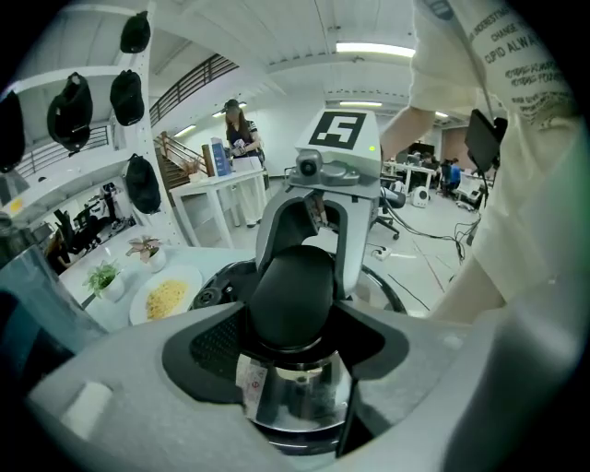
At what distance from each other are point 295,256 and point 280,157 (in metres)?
4.361

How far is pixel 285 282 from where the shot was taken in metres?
0.090

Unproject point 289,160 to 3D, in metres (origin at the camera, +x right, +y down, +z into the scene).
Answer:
(-0.065, -2.155, 3.825)

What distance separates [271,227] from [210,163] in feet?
13.834

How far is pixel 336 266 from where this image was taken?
104mm

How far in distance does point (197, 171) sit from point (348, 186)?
4.665 ft

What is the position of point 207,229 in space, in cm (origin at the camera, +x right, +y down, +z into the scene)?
(-105.2, -6.2, 161.1)

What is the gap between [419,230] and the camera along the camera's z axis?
150.2 centimetres

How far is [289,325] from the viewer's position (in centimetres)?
6.8

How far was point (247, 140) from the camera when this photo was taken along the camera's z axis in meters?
1.381

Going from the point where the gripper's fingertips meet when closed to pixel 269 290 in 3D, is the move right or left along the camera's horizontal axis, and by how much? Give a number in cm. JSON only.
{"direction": "left", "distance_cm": 2.2}

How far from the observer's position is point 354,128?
0.109m

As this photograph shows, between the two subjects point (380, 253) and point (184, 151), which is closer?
point (380, 253)

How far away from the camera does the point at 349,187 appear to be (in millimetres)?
127

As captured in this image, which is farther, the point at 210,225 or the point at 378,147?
the point at 210,225

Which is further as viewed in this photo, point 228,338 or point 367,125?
point 367,125

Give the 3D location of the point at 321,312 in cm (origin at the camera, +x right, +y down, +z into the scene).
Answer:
(1.7, 4.5, 7.4)

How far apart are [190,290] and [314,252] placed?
222mm

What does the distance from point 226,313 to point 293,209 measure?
0.115m

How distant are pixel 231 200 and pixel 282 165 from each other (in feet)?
8.876

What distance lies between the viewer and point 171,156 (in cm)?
330.0

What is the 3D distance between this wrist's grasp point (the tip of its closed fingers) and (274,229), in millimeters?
68

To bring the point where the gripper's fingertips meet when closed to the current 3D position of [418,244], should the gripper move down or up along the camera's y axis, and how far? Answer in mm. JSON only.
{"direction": "down", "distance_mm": 68}

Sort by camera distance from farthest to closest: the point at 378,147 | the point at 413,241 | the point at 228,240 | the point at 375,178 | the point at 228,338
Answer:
1. the point at 413,241
2. the point at 228,240
3. the point at 375,178
4. the point at 378,147
5. the point at 228,338

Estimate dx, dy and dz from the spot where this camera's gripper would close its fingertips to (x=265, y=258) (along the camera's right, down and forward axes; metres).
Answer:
(-0.032, -0.031, 0.014)

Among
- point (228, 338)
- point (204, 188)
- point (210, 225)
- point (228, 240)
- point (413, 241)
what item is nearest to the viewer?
point (228, 338)

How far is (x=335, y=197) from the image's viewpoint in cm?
13.1
